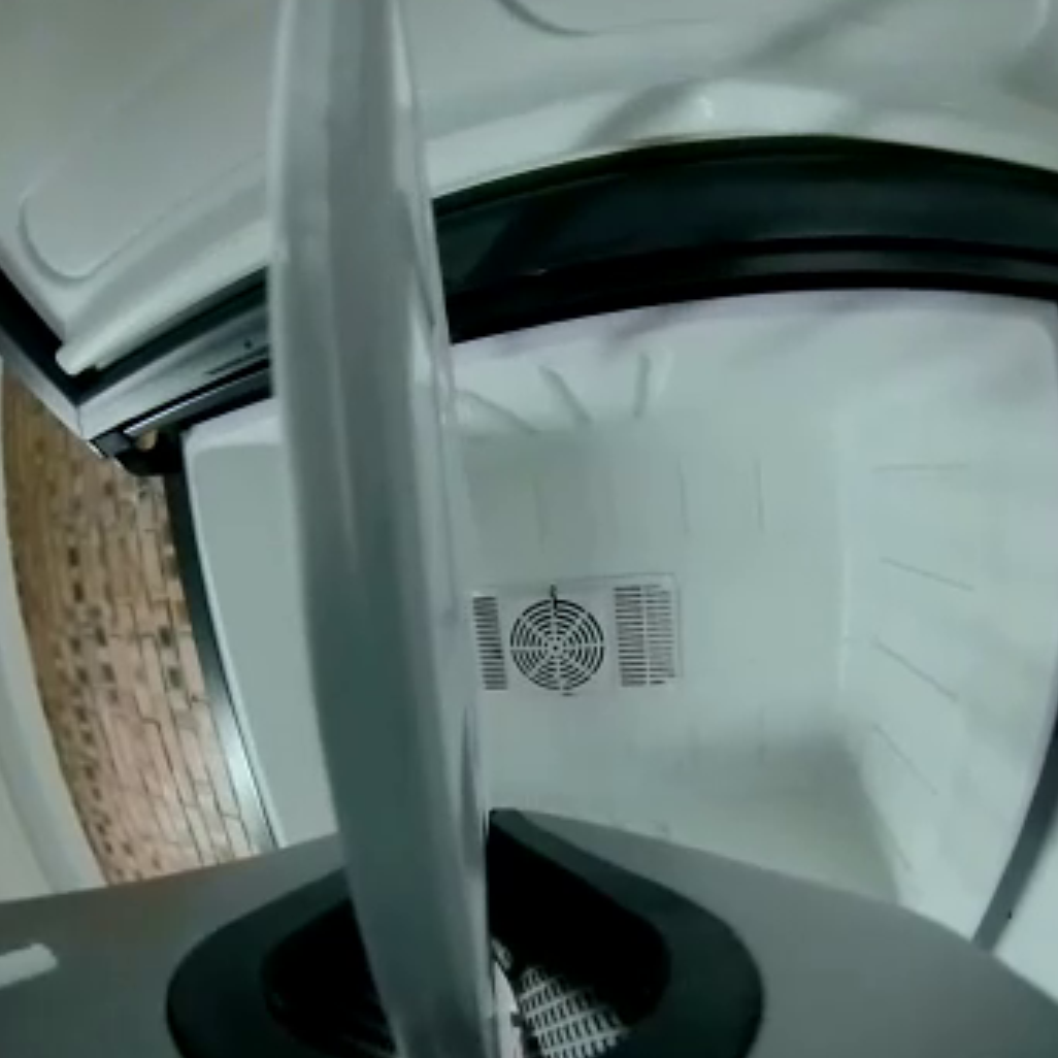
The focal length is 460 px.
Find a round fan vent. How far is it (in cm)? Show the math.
Position in the image: (558, 638)
Edges: (524, 610), (589, 676)
Apparent size = √((589 − 524)² + (676 − 610)²) = 93 px
Real size ≈ 8.2 cm
Distance = focal length × real size / apparent size = 460 × 8.2 / 93 = 40.6 cm
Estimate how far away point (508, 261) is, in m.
0.114
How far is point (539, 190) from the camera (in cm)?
9.6
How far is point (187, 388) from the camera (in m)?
0.160
